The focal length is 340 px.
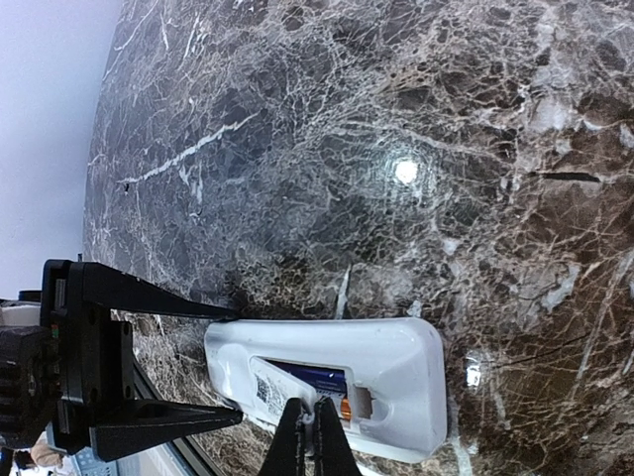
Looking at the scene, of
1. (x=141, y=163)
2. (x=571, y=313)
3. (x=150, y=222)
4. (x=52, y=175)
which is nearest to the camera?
(x=571, y=313)

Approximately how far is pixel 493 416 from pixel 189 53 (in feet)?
0.974

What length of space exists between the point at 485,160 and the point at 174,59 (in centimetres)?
27.1

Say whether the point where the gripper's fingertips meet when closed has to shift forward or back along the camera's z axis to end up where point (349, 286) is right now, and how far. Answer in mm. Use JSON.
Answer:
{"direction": "forward", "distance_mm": 36}

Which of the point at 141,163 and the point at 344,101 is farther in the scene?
the point at 141,163

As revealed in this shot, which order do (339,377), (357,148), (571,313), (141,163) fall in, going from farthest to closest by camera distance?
(141,163) > (357,148) > (339,377) > (571,313)

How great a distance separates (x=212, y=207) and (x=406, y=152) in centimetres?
12.7

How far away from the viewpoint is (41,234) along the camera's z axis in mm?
537

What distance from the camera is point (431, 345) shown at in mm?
93

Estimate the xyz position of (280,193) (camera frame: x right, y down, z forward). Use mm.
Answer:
(-13, -21, 156)

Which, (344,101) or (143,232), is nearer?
(344,101)

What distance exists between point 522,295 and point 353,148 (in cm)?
8.1

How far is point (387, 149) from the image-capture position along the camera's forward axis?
11.7 cm

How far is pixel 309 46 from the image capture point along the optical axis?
14.3 cm

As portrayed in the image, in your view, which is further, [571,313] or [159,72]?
[159,72]

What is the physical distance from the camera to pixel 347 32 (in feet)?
0.419

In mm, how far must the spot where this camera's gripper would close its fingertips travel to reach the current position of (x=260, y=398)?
43

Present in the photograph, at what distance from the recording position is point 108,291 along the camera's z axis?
0.141 meters

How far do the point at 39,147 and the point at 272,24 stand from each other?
23.16 inches

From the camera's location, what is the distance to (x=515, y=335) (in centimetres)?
8.5

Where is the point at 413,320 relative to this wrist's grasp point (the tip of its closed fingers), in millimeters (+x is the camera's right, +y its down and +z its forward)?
(33, -26, 7)

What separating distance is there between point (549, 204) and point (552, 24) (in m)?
0.058

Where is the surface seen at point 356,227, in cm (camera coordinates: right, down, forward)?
(1.8, -0.4, 12.7)

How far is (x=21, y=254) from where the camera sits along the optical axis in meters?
0.518

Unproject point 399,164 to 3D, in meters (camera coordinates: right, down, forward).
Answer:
(0.032, -0.026, 0.114)

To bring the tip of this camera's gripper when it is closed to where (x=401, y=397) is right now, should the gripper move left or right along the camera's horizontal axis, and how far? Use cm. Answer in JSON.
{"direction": "right", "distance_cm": 2.8}

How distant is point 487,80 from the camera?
9.0 cm
